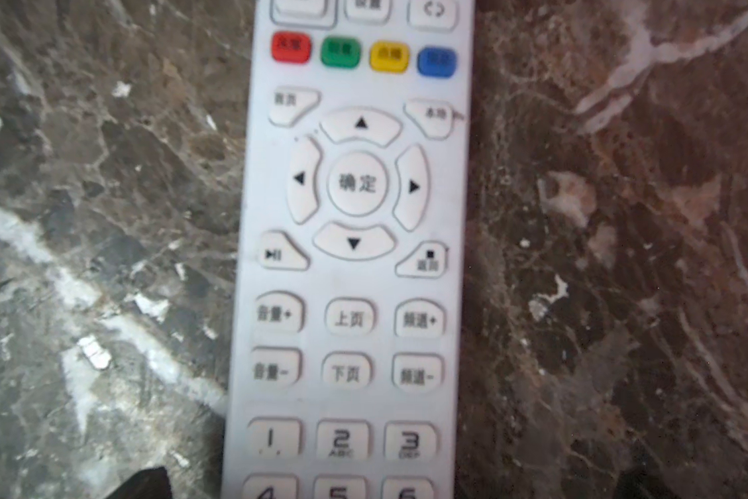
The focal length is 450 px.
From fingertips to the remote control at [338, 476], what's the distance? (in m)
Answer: 0.010m
